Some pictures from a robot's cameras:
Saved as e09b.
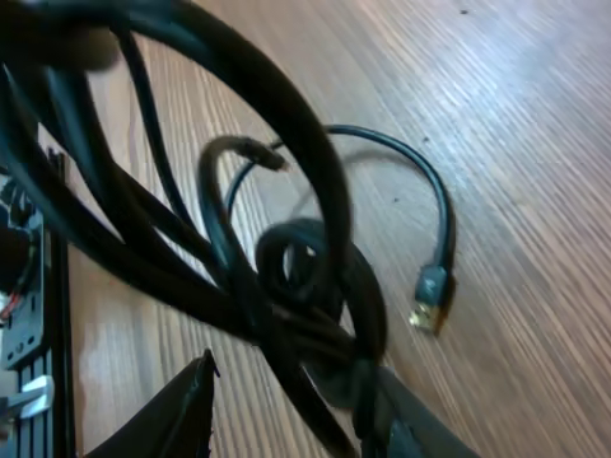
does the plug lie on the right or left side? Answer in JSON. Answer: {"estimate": "right"}
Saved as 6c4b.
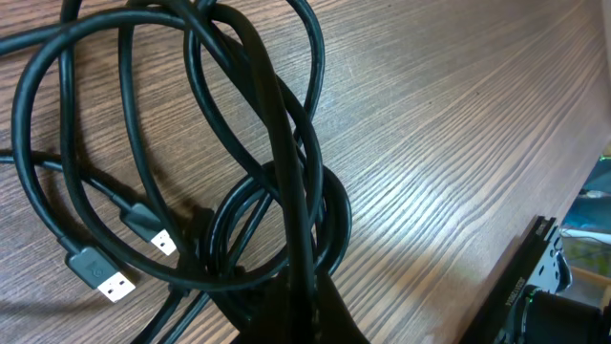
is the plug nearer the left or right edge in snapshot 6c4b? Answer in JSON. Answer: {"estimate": "left"}
